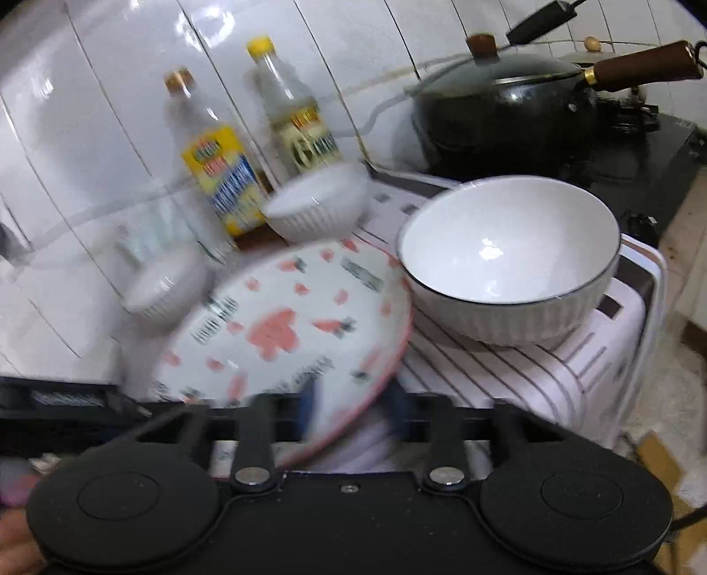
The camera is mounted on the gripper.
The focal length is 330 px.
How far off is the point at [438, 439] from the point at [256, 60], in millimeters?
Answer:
441 mm
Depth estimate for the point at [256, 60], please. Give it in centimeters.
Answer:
31.8 cm
